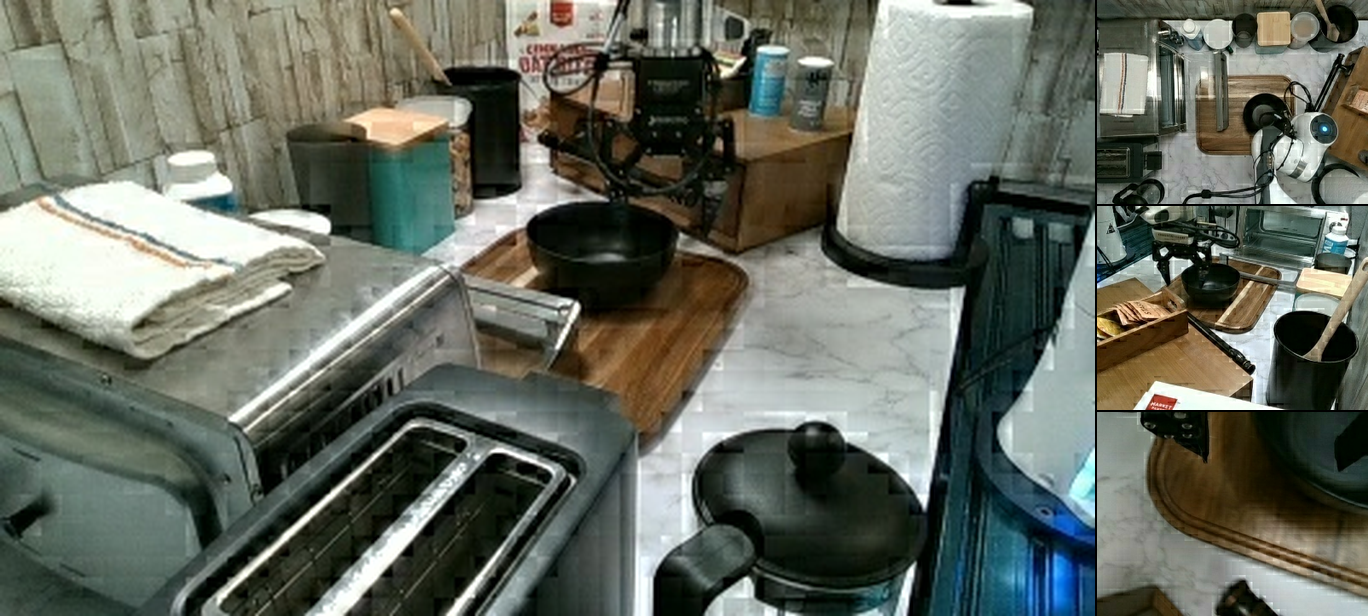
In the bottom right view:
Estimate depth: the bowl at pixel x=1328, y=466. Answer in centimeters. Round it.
roughly 22 cm

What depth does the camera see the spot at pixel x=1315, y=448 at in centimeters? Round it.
roughly 22 cm

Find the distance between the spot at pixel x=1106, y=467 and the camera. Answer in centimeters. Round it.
roughly 24 cm

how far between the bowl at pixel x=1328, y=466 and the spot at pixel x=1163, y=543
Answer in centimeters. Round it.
roughly 15 cm

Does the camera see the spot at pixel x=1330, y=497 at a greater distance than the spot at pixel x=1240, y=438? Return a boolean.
false

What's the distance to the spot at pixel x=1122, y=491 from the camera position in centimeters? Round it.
roughly 23 cm

